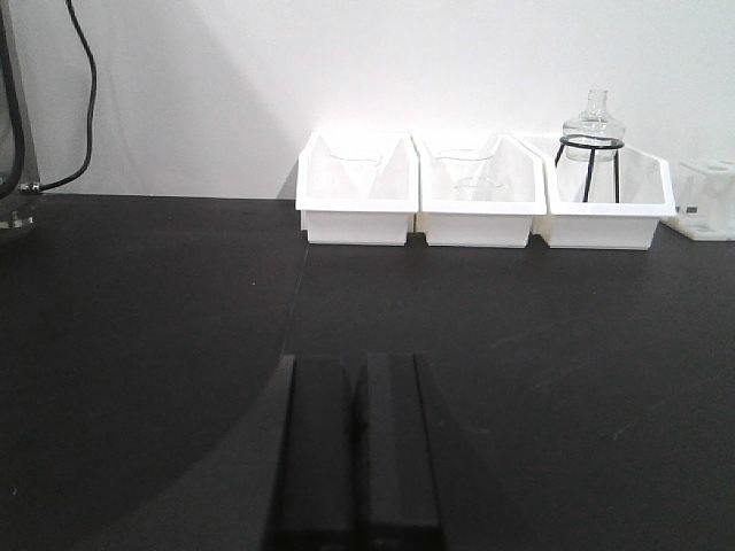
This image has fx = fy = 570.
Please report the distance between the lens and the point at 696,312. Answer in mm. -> 583 mm
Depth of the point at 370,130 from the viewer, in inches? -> 35.7 in
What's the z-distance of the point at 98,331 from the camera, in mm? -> 526 mm
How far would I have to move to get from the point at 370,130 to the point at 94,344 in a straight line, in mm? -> 550 mm
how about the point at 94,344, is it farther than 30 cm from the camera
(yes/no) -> yes
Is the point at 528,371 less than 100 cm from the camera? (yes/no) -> yes
